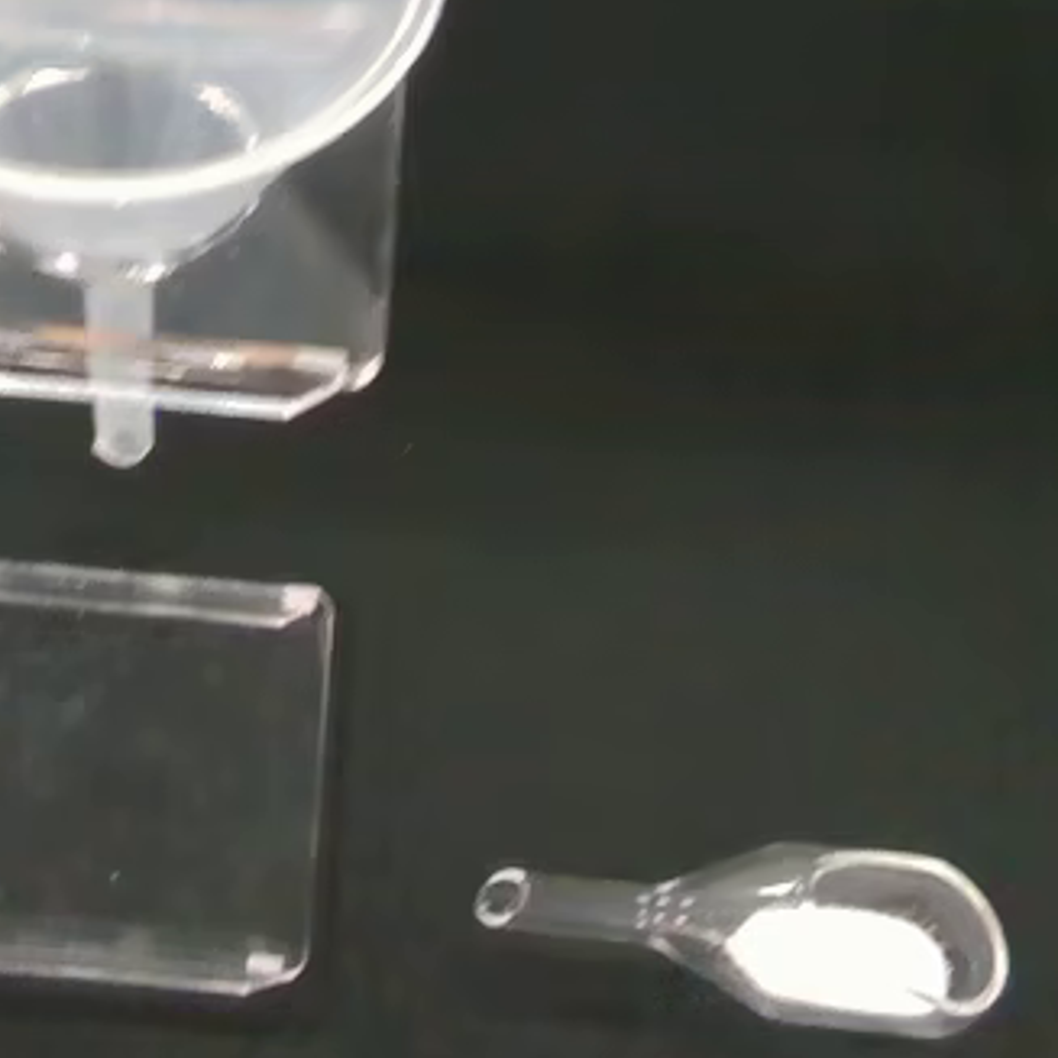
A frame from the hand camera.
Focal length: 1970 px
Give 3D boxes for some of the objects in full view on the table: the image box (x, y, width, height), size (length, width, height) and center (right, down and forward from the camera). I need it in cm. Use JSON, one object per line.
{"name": "clear glass scoop", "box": [476, 844, 533, 195], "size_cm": [10.4, 3.0, 2.1], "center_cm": [4.3, 8.4, 42.3]}

